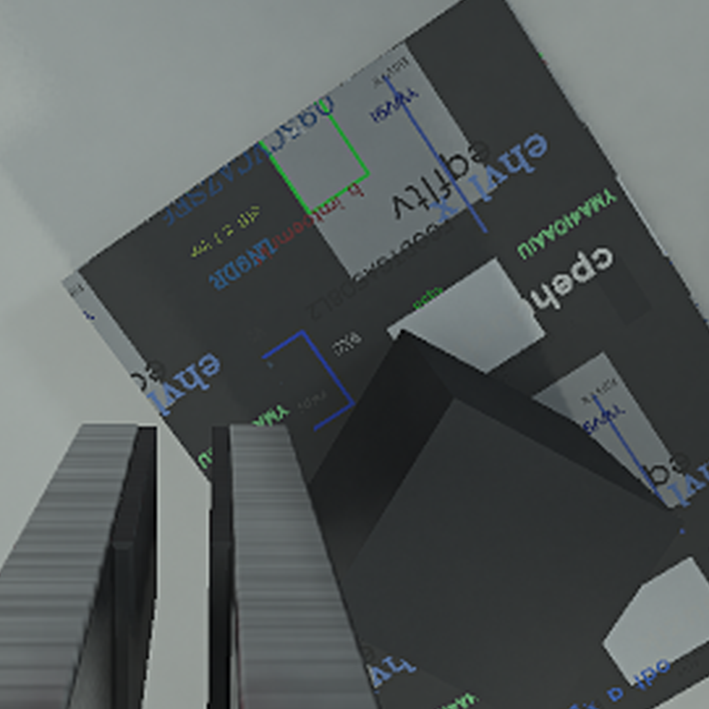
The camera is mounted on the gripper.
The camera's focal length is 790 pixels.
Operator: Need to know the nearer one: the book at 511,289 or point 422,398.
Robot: point 422,398
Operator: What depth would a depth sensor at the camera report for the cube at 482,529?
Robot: approximately 170 mm
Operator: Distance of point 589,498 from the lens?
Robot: approximately 171 mm
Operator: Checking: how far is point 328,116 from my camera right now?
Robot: approximately 194 mm
